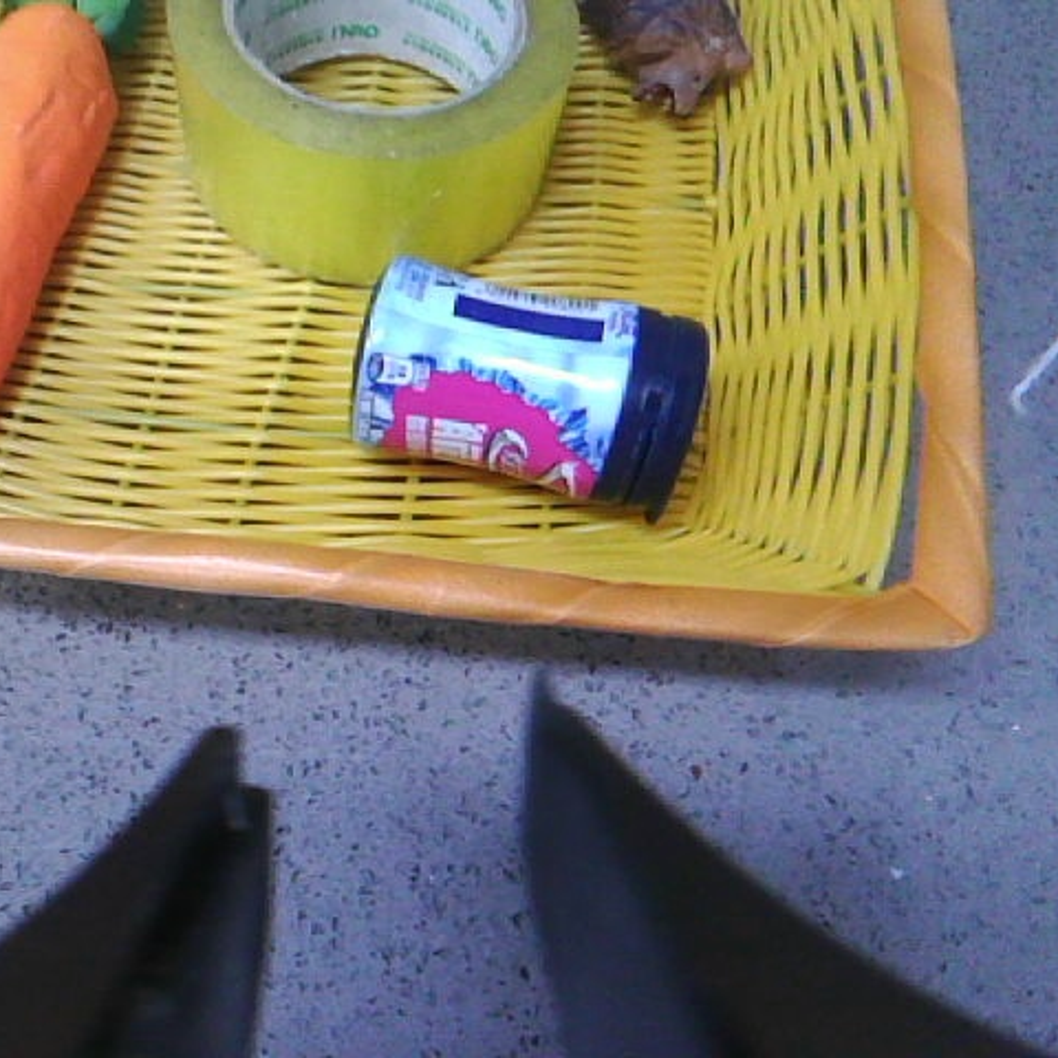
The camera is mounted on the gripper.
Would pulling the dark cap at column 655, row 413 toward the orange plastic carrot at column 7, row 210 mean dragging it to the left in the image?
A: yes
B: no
A
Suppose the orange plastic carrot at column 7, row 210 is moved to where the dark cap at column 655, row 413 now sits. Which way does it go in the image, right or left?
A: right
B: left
A
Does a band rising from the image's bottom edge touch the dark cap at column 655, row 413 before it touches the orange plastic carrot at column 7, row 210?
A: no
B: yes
B
